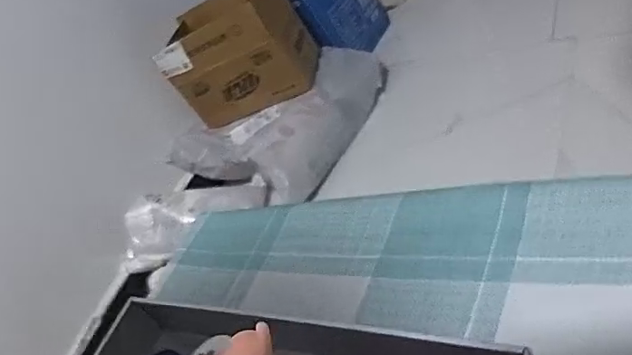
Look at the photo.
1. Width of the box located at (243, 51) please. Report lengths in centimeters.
Maybe 29 cm.
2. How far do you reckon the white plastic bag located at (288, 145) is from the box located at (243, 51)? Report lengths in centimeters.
Close to 21 cm.
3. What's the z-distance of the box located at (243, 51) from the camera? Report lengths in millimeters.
Looks like 1029 mm.
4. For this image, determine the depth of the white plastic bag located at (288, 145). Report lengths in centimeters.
Looks like 102 cm.
